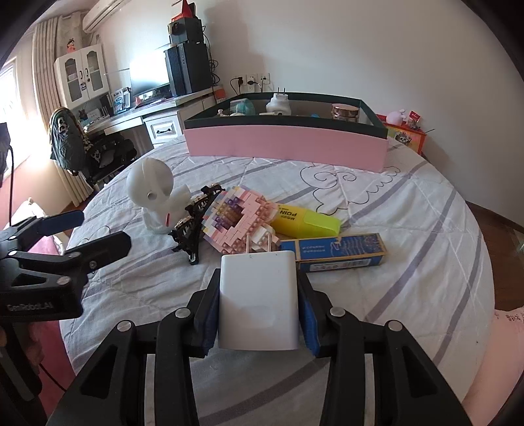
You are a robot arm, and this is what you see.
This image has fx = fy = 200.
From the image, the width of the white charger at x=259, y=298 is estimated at 3.7 cm.
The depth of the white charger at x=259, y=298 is 9.0 cm.
